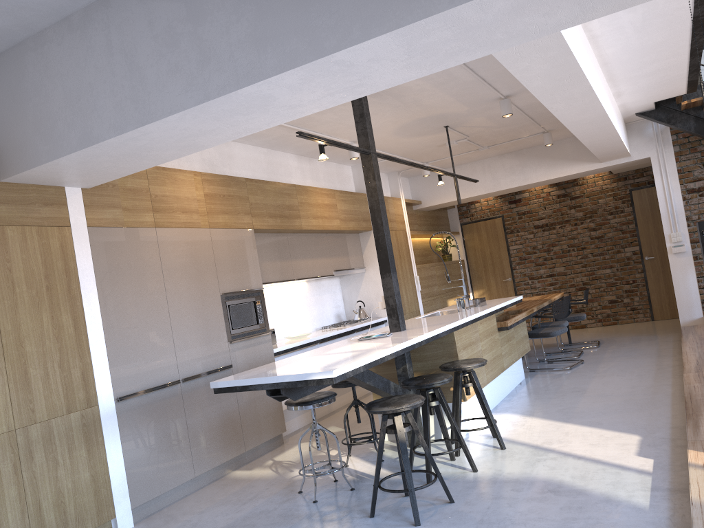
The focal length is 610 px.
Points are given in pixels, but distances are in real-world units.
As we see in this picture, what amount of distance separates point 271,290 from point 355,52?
4467mm

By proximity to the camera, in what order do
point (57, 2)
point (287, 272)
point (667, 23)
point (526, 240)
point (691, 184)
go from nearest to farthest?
point (57, 2) < point (667, 23) < point (287, 272) < point (691, 184) < point (526, 240)

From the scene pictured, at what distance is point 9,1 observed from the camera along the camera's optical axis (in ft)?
9.74

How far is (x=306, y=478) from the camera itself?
14.4ft

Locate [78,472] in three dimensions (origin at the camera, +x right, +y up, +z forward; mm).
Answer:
(-1661, -1208, 3695)

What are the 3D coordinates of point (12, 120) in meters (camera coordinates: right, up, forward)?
(-1.92, 0.87, 3.45)

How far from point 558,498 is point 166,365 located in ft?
9.11

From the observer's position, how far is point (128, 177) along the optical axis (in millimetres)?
4412

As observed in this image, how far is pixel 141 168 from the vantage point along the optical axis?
12.4 feet

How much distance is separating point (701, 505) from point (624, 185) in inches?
315

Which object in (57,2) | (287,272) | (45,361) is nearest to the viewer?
(57,2)

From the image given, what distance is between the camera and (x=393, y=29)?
2.34 m

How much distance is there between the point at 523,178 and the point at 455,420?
5308 mm

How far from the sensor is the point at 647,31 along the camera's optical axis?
4.67 metres

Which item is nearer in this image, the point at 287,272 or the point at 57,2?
the point at 57,2

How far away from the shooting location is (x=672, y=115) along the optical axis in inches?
293

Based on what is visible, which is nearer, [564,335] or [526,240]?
[564,335]

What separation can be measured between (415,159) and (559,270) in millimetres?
3699

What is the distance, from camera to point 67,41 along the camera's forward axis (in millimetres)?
3207

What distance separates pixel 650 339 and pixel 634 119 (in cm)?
288

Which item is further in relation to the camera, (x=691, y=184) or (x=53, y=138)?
(x=691, y=184)

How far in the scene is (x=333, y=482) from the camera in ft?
13.8

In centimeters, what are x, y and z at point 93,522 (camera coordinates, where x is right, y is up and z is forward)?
(-158, -153, 374)
